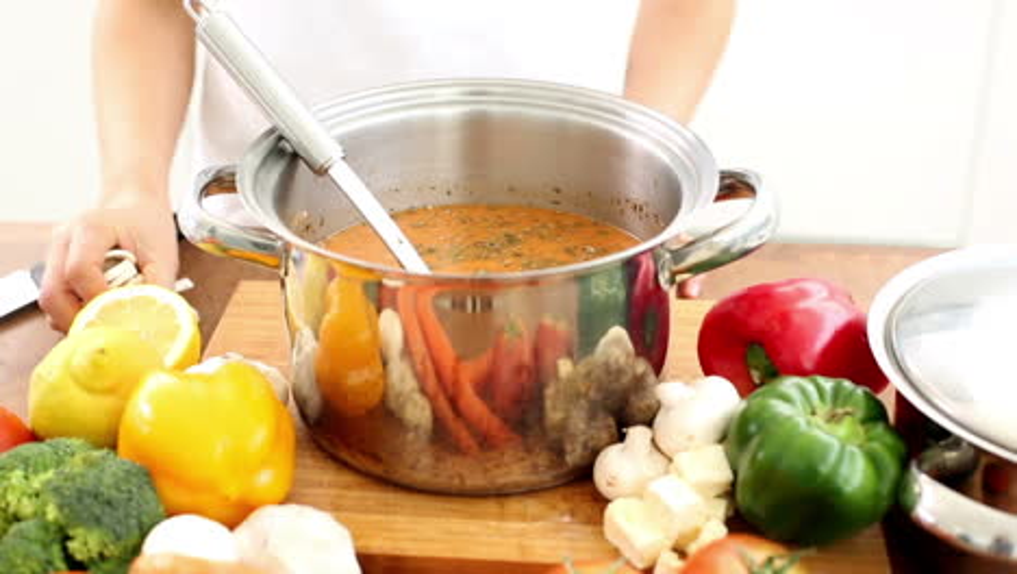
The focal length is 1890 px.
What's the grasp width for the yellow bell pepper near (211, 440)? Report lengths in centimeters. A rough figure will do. I'd put it at 9 cm.
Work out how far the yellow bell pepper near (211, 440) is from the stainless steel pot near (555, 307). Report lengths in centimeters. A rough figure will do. My estimate is 18 cm.
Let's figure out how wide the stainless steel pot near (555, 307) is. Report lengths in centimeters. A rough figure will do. 25 cm
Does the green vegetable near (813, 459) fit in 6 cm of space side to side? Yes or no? No.
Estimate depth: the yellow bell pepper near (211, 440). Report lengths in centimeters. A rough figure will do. Somewhere near 94 cm.
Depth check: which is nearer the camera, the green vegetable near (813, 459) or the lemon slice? The green vegetable.
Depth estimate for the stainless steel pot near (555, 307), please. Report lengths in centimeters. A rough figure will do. Estimated at 92 cm.
